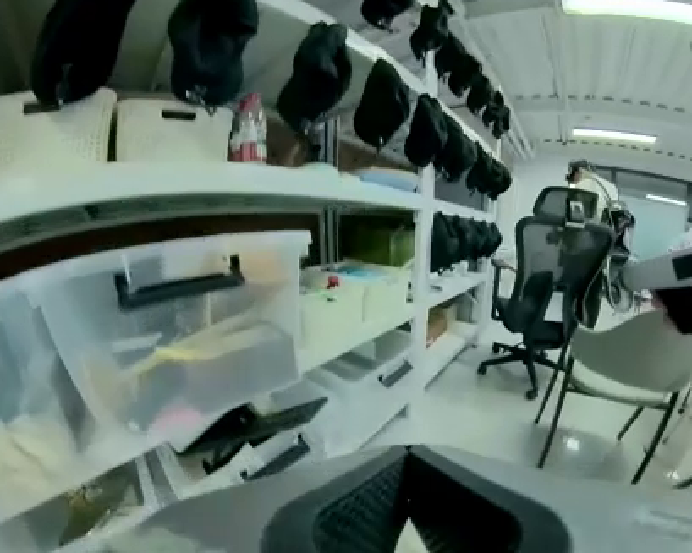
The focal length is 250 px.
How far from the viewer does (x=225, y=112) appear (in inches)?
20.11

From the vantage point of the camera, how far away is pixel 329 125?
48.72 inches

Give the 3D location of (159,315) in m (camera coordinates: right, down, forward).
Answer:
(-0.256, 0.045, 0.321)

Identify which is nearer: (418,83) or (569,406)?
(418,83)

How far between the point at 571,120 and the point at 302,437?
4.29 meters

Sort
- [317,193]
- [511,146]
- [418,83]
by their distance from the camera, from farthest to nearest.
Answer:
[511,146]
[418,83]
[317,193]

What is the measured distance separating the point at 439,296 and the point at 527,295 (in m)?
0.50

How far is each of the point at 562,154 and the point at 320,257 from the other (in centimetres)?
444.6

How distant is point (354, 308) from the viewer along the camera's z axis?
28.89 inches

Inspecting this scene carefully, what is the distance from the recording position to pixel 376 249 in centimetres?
131.2

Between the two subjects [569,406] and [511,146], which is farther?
[511,146]

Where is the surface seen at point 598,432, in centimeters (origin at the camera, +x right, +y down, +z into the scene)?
(119.7, 73.1, 71.3)

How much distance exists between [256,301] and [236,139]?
441 mm

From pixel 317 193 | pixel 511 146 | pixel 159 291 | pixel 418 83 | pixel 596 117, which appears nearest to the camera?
pixel 159 291

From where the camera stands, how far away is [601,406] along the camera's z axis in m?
0.86

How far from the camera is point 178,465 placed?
0.54 metres

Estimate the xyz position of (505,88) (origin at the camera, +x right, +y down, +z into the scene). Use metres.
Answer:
(1.725, -2.312, 2.356)

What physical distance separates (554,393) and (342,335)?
1330 mm

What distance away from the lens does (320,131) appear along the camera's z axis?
1.21m

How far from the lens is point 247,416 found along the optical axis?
23.99 inches

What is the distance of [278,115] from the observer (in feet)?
3.55

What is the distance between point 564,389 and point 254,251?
3.355ft
